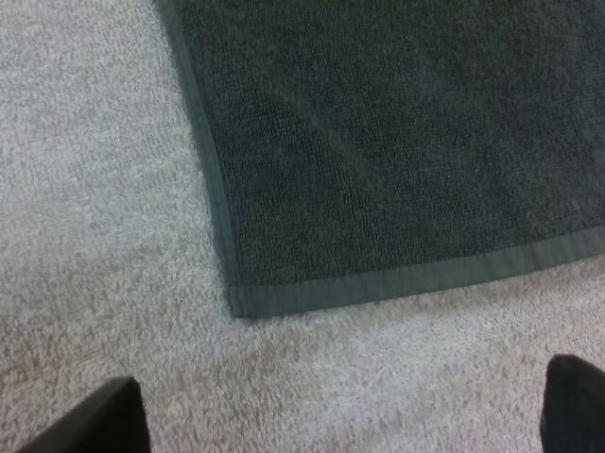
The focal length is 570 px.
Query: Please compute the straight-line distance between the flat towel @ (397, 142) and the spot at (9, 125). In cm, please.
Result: About 14.1 cm
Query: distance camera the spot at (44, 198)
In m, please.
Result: About 0.198 m
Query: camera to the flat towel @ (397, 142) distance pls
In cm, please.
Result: About 23.1 cm
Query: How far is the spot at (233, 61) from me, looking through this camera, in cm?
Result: About 21.9 cm
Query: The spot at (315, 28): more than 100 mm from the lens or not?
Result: Yes
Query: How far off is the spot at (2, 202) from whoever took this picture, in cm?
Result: About 19.5 cm
